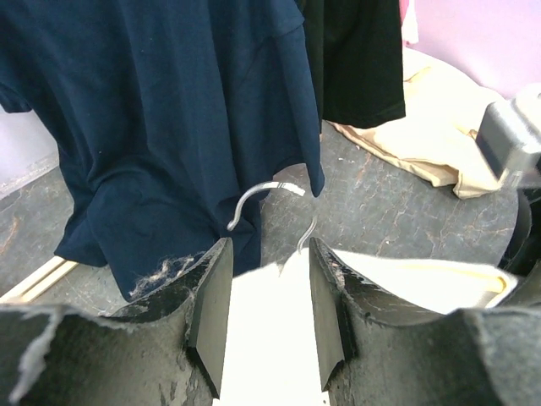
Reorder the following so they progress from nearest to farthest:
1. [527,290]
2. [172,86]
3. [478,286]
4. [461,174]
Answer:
[527,290], [478,286], [172,86], [461,174]

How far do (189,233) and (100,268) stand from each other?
6.43 inches

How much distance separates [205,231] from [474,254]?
1.453 feet

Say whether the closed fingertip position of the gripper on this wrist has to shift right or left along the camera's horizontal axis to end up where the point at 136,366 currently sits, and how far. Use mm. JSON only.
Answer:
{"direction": "left", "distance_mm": 19}

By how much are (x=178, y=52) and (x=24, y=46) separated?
235 millimetres

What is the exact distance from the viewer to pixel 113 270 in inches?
19.59

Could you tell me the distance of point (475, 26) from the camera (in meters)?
0.581

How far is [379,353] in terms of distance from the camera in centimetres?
5.3

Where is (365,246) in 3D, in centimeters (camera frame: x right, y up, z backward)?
(15.0, -7.3, -54.9)

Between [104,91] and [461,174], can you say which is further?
[461,174]

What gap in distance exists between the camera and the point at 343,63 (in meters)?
0.365

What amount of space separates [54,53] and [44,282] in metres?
0.353

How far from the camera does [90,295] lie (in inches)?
20.58

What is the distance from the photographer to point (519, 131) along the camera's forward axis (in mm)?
140

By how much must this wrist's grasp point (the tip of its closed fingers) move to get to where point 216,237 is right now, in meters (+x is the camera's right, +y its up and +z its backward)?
(-0.094, -0.038, -0.393)

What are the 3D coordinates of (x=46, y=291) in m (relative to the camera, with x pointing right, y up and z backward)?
(-0.372, -0.144, -0.528)

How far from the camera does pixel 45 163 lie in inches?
25.25

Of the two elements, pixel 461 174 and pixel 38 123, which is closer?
pixel 461 174

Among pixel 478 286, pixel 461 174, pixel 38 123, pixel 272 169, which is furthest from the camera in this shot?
pixel 38 123

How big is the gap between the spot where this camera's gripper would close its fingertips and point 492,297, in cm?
17.8

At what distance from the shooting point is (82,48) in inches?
13.39

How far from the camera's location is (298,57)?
269 mm

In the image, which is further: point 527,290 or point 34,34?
point 34,34

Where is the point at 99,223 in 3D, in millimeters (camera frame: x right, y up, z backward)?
(-271, -33, -503)

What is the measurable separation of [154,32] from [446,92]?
21.58 inches

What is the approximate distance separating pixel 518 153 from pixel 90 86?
419 millimetres

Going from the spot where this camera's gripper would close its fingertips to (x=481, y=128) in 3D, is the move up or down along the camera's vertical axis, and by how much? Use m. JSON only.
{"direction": "up", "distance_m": 0.058}
